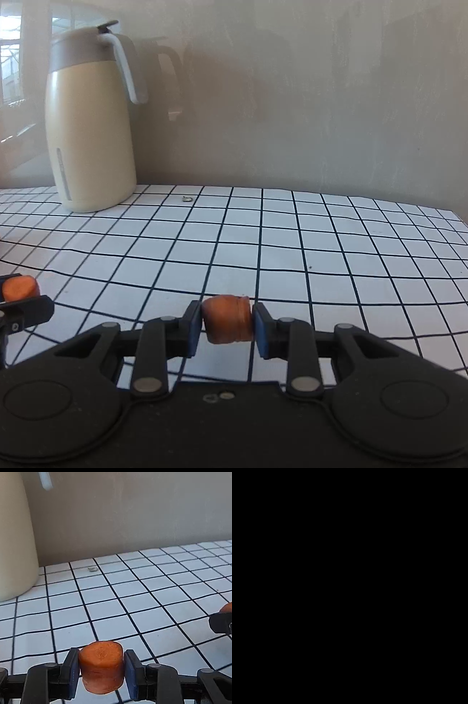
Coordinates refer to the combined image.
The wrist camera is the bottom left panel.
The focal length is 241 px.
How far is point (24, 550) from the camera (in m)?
0.34
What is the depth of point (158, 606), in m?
0.31
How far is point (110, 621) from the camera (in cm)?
29.0
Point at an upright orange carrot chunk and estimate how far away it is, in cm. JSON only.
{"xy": [101, 670], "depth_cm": 13.2}
